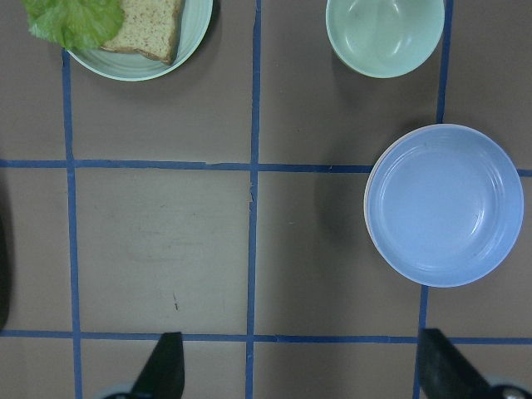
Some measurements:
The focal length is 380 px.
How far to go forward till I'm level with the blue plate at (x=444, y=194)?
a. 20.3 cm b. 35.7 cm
b
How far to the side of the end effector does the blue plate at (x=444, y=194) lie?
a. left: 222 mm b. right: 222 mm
b
